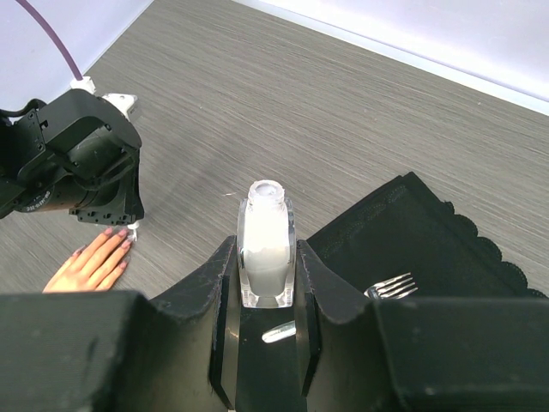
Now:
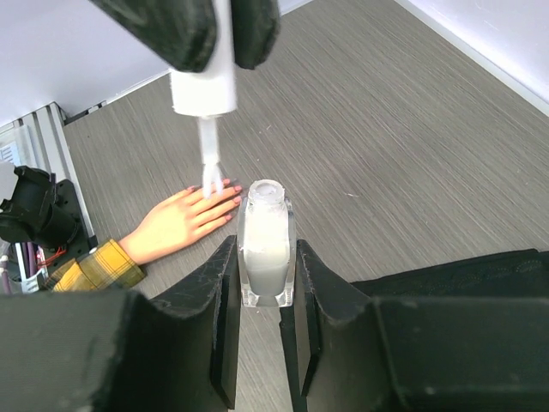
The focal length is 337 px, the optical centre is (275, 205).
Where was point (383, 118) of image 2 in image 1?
[235, 110]
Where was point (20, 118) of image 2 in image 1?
out of view
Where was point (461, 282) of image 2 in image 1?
[348, 233]
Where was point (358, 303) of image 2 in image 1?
on the gripper
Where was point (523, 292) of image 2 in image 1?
[401, 218]
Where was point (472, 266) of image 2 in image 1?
[353, 214]
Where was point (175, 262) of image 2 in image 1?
hidden
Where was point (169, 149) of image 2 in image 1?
[44, 222]
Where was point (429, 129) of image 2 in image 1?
[279, 103]
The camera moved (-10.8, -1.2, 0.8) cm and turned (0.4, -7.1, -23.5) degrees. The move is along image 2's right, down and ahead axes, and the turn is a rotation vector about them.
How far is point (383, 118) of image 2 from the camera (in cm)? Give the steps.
Same point in image 1: (235, 110)
Lens distortion: small
Without the rotation = (235, 110) rotated by (-0.4, 7.1, 23.5) degrees = (316, 113)
Shift in x = 316 - 383 = -67 px
Pixels from centre = 316 - 275 = 41 px
Depth = (focal length * move right - pixels from centre * move ahead) / shift = (337 * (-10.8) - 41 * 0.8) / (-67) = (-3639.6 - 32.8) / (-67) = -3672.4 / (-67) = 54.8 cm
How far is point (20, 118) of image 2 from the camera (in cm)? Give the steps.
Same point in image 1: out of view, so can't triangulate
Depth ~ 67.9 cm
